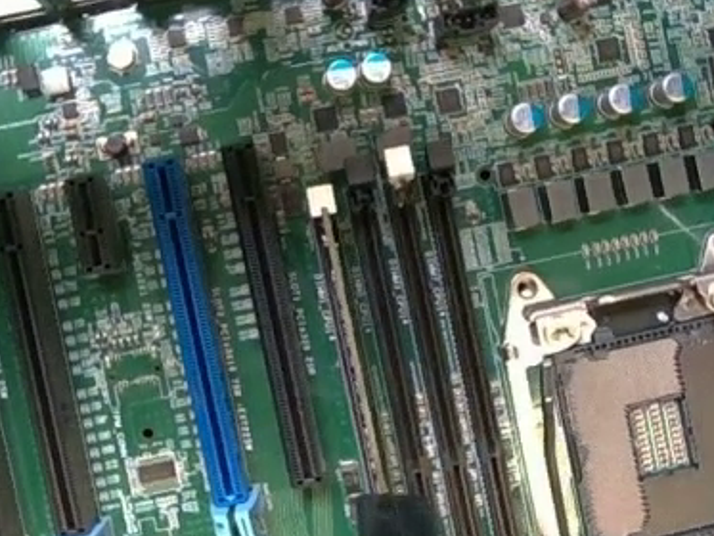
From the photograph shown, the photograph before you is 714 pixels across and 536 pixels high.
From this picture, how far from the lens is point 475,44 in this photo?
0.203 m

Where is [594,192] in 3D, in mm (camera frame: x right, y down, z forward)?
(63, -20, 200)

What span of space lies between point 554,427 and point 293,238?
0.087m

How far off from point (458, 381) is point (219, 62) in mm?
107

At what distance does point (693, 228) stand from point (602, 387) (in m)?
0.051

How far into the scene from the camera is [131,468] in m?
0.201

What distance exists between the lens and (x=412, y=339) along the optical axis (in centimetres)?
20.4

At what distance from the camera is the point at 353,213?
7.82 inches

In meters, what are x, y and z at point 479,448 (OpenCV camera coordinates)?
(0.033, 0.048, 0.205)

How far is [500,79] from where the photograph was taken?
204mm

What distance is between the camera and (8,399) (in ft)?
0.646

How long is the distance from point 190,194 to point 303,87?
0.042m

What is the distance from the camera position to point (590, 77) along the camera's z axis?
8.07 inches

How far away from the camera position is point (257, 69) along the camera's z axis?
7.86 inches
